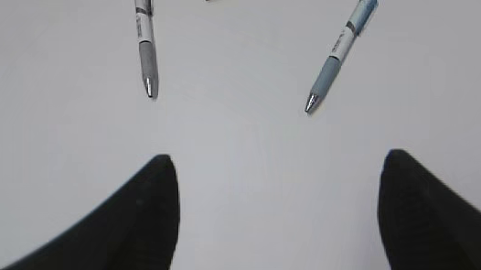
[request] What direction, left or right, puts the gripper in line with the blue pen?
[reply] Right, judging by the image.
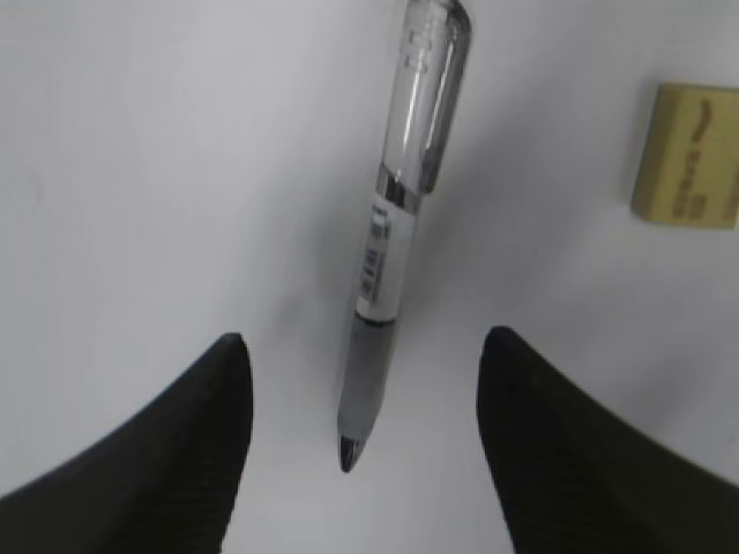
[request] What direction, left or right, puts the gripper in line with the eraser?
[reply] Right, judging by the image.
